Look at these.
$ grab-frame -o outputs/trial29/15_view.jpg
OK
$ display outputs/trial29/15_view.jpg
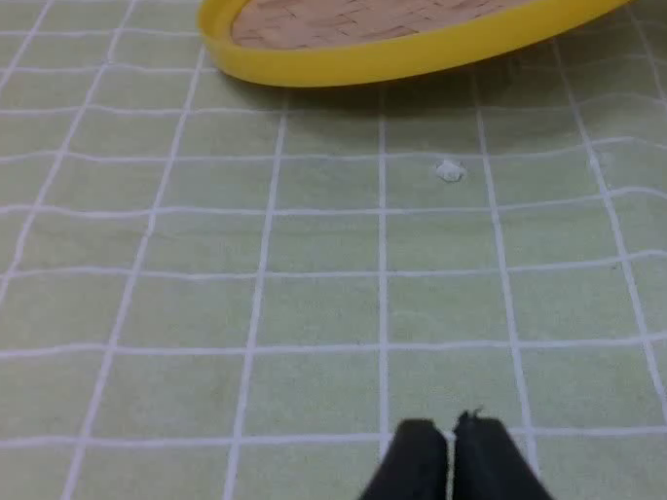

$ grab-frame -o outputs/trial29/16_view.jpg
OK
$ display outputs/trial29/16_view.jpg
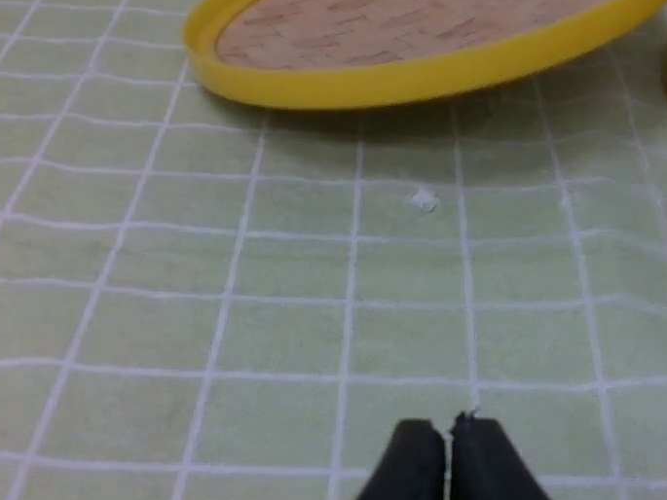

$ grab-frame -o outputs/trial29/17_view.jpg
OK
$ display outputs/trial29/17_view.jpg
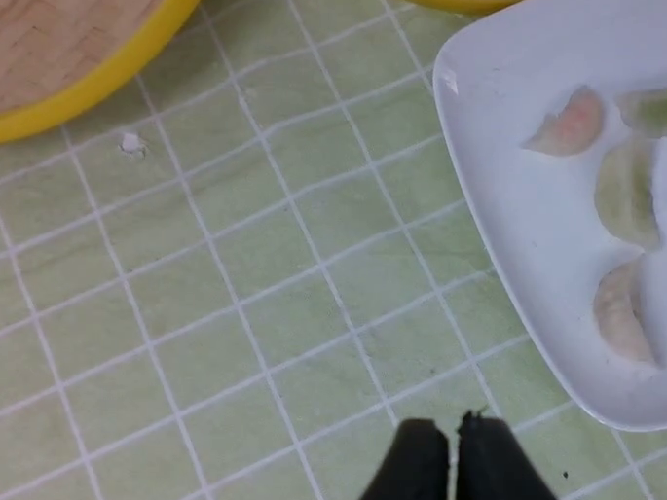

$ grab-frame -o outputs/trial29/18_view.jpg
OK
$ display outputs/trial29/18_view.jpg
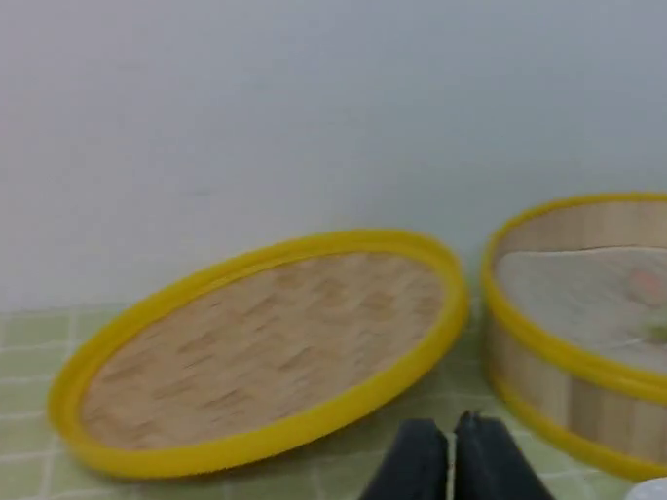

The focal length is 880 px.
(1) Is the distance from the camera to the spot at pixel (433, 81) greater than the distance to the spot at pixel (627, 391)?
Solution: Yes.
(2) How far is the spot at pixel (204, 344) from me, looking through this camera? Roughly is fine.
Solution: 60cm.
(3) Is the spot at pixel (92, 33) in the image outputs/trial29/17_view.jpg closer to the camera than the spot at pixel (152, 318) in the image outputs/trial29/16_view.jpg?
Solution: No.
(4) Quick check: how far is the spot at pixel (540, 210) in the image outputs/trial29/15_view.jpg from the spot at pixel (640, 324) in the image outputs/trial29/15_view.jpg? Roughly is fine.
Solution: 7cm.
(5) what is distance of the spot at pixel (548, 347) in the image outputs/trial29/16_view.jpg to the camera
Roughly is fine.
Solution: 33cm.
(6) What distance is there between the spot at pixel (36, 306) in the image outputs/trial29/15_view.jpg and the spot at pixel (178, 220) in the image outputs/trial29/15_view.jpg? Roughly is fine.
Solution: 7cm.
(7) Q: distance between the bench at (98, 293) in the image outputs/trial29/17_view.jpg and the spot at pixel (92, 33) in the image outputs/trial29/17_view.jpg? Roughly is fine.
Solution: 13cm.
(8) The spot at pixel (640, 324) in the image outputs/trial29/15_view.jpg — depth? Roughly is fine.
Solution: 32cm.
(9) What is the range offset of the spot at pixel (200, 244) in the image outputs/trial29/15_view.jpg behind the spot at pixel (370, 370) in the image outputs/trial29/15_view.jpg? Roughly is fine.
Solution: 6cm.
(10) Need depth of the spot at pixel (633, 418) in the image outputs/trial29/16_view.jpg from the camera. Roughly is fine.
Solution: 30cm.
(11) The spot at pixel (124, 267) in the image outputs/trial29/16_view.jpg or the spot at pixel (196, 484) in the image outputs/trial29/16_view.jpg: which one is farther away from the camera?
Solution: The spot at pixel (124, 267) in the image outputs/trial29/16_view.jpg.
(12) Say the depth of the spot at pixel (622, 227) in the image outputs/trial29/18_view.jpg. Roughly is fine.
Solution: 65cm.
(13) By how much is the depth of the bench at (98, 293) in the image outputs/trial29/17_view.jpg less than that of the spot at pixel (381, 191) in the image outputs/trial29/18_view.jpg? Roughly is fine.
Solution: 18cm.
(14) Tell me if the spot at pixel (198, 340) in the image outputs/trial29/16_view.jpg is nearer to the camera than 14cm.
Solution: No.
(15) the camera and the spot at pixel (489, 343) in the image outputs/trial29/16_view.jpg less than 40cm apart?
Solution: Yes.
